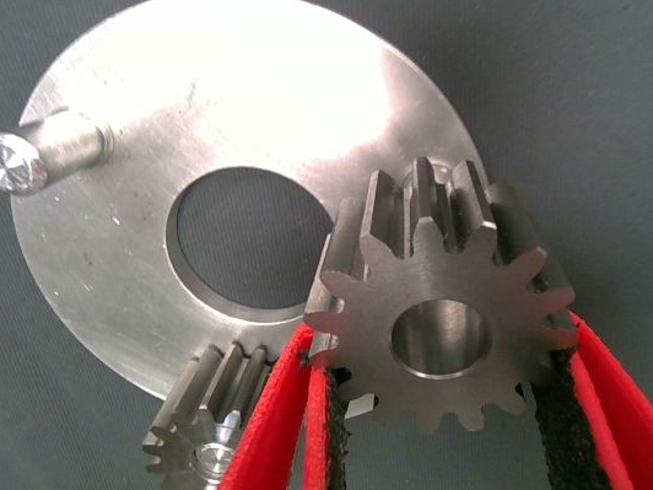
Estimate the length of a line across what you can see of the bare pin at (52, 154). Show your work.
Actual size ≈ 1.4 cm
Endpoints: (39, 119), (61, 178)
Apparent size = √((61 − 39)² + (178 − 119)²) = 63 px
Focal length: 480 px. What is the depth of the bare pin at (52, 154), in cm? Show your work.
Depth = focal length × actual size ÷ apparent size = 480 × 1.4 ÷ 63 = 10.7 cm
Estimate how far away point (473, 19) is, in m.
0.12
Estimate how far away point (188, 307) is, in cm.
14.2
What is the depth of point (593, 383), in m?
0.07
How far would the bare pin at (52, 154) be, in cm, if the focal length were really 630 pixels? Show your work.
Depth = focal length × actual size ÷ apparent size = 630 × 1.4 ÷ 63 = 14.0 cm
